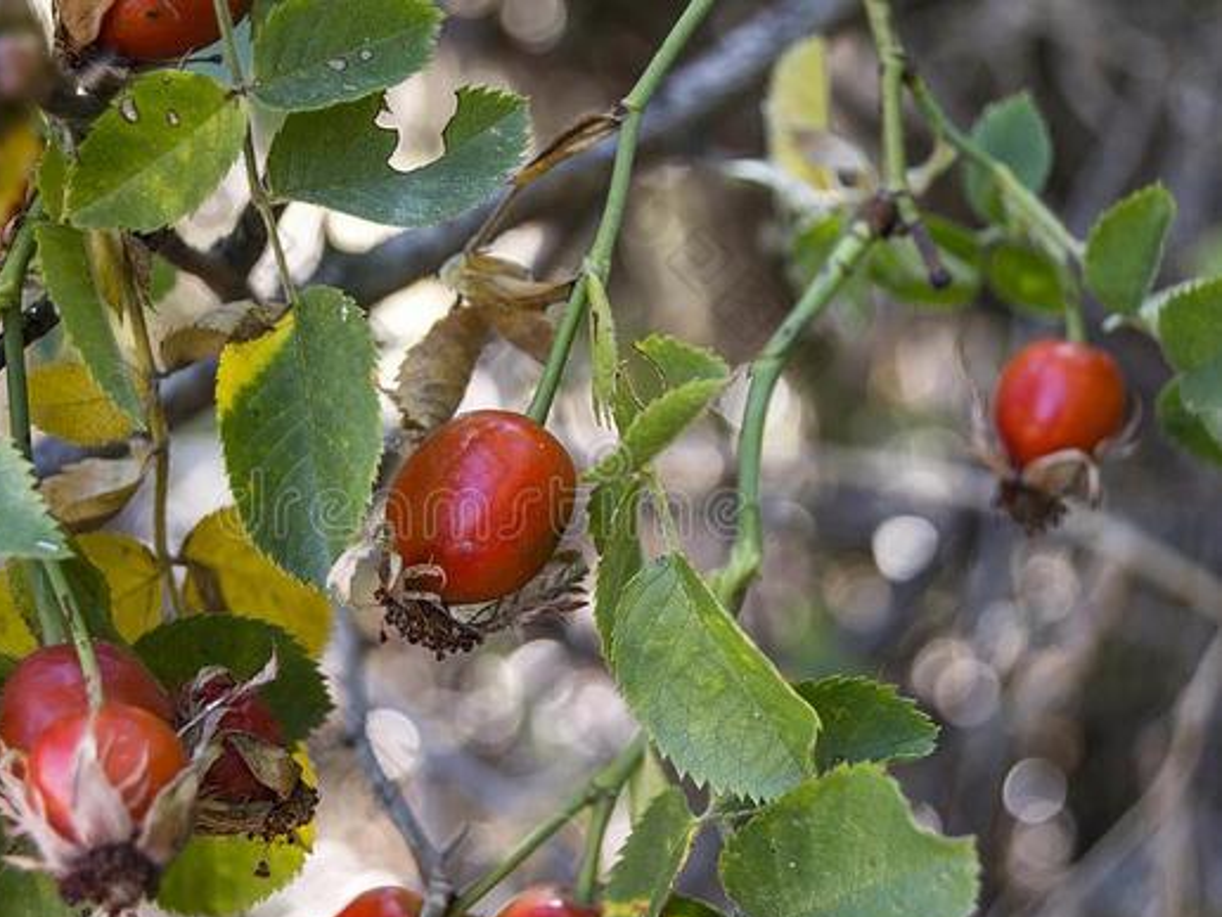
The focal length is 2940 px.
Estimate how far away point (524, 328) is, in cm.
29.7
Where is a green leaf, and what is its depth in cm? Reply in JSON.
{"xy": [301, 432], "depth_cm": 26.9}
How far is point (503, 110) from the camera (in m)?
0.28
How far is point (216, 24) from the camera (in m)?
0.28
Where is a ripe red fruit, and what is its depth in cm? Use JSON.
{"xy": [481, 503], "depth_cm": 26.5}
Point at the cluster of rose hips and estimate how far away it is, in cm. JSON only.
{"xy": [133, 771], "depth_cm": 23.5}
